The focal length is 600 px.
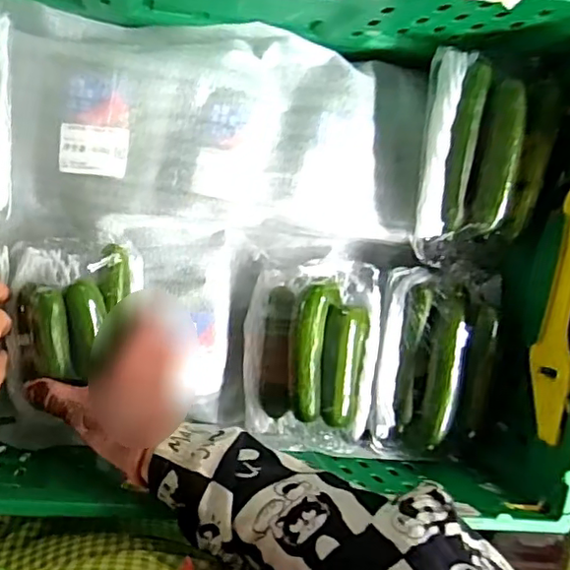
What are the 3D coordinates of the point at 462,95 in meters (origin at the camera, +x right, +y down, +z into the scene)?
(0.139, -0.154, 0.555)

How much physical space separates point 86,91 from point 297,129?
18.9 cm

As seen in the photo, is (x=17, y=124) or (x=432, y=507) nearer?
(x=432, y=507)

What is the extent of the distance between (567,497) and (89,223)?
0.464 meters

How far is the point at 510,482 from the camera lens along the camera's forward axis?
57.6cm

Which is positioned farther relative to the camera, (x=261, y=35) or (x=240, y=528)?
(x=261, y=35)

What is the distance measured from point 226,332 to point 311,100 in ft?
0.730

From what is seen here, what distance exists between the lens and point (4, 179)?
1.537 feet

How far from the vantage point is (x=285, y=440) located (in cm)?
59.2

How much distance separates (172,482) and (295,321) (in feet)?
0.656

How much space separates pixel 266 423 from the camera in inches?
22.36

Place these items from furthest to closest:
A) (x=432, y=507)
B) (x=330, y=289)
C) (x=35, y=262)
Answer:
1. (x=330, y=289)
2. (x=35, y=262)
3. (x=432, y=507)

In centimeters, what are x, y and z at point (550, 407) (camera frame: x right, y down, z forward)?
(21.9, 10.8, 55.3)

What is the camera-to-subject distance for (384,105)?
0.630 metres

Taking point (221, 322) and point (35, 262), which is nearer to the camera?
point (35, 262)

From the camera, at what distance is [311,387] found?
536 millimetres

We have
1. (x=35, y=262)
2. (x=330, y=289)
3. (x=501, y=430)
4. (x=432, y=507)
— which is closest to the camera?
(x=432, y=507)

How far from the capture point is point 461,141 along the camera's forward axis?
1.831 feet

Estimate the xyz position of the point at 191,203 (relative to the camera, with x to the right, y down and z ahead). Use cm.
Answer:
(-8.6, -7.1, 53.2)

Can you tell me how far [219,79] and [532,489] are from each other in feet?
1.467

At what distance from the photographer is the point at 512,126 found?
0.556 m

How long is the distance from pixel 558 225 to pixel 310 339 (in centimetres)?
23.4

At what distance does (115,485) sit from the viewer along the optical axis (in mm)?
436
